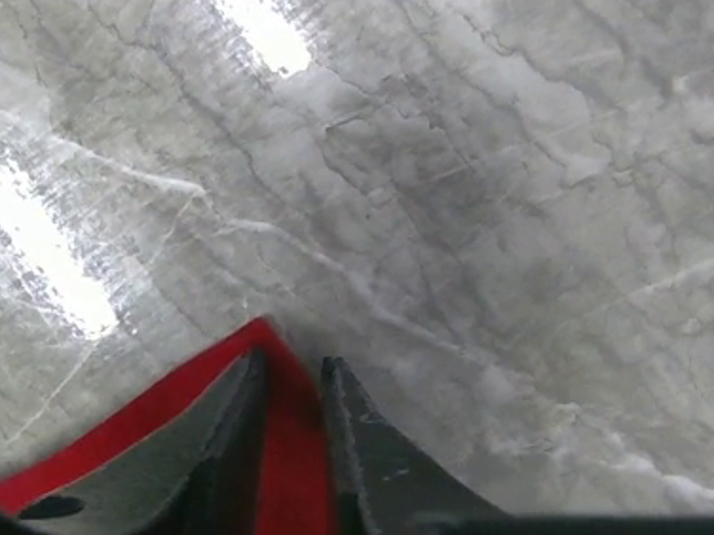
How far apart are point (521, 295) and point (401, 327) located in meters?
0.025

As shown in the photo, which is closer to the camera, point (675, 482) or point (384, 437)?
point (384, 437)

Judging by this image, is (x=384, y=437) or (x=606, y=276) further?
(x=606, y=276)

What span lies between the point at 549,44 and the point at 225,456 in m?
0.098

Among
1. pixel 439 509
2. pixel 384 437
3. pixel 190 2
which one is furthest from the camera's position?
pixel 190 2

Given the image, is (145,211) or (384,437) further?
(145,211)

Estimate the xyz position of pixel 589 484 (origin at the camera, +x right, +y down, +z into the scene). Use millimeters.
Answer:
(50, 47, 161)

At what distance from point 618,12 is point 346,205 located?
0.062 metres

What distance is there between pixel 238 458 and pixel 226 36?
8.0 cm

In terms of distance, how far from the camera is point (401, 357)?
154 millimetres

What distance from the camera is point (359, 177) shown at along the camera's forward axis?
0.146 metres

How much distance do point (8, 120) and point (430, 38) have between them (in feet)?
0.271

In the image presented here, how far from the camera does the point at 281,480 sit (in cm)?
15.8

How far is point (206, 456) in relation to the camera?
3.56 inches

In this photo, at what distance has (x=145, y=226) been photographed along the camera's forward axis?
0.146 metres

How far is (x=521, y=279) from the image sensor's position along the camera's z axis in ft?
0.496

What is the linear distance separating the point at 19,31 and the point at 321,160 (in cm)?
6.2

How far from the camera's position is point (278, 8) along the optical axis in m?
0.139

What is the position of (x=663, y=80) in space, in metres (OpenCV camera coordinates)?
(0.058, -0.036, 0.145)

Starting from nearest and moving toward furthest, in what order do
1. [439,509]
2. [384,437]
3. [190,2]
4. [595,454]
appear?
[439,509] → [384,437] → [190,2] → [595,454]

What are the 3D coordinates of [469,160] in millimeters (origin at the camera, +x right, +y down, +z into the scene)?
(22, -21, 146)

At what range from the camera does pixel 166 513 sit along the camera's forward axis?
7.1 centimetres

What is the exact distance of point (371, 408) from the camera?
0.113m
